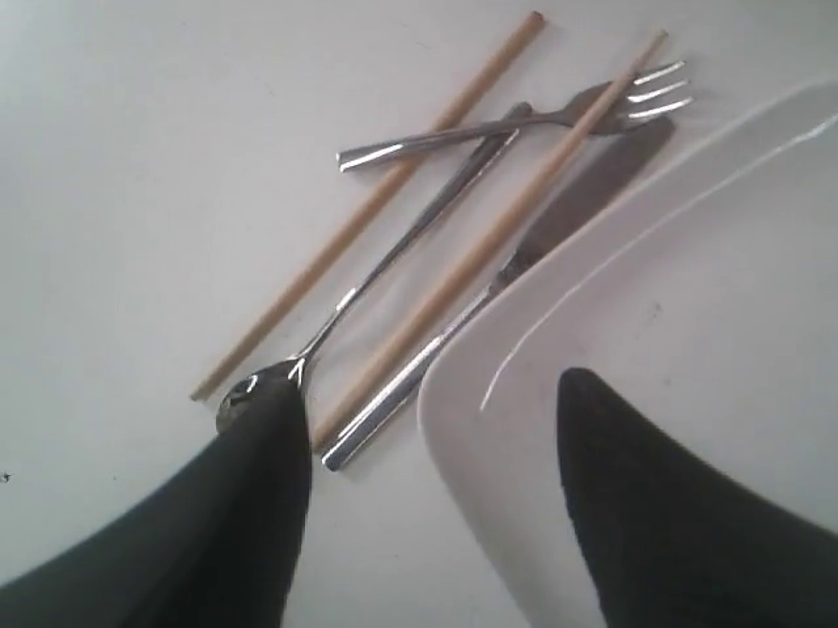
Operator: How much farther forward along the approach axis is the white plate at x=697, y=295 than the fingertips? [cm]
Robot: 15.2 centimetres
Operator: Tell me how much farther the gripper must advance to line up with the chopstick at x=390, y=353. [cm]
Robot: 16.3 centimetres
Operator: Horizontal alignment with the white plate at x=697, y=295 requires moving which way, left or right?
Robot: right
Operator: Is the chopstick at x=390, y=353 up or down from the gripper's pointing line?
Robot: down
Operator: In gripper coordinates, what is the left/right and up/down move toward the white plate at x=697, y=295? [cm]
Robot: right by 11.7 centimetres; down by 2.4 centimetres
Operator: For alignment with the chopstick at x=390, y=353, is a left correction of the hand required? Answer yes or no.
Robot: yes
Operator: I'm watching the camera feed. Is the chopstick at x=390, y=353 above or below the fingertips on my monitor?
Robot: above
